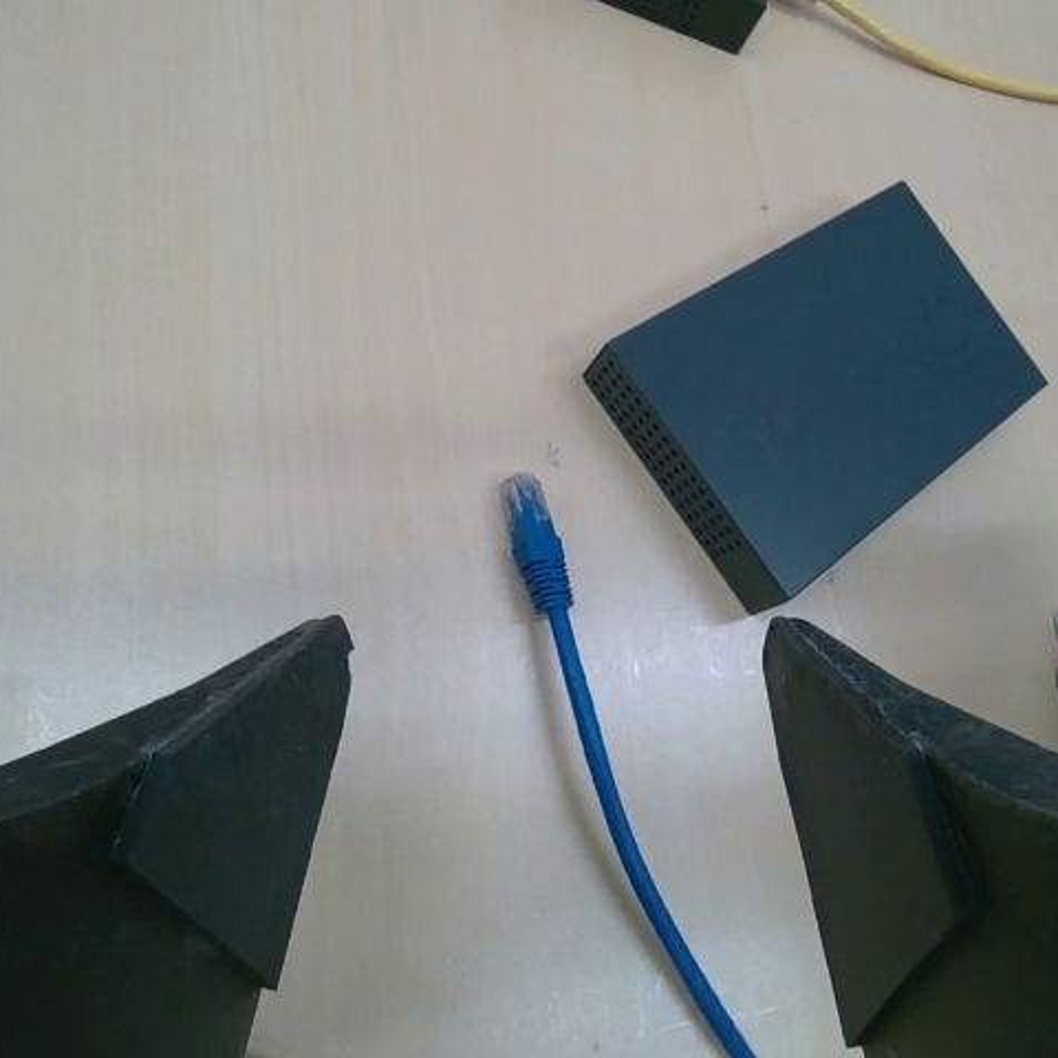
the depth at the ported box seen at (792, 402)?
Depth: 28.7 cm.
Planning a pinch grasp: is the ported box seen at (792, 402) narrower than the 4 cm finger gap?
no
